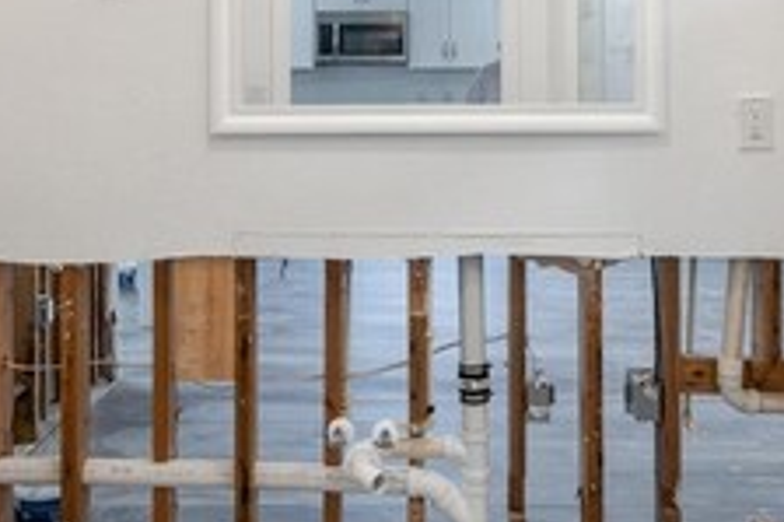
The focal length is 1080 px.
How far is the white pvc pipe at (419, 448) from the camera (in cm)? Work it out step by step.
Edges: (385, 450), (464, 446)
Real size ≈ 17.1 cm
Apparent size = sqrt((464 - 385)^2 + (450 - 446)^2) = 79 px
Distance from the camera = focal length * real size / apparent size = 1080 * 17.1 / 79 = 233.8 cm
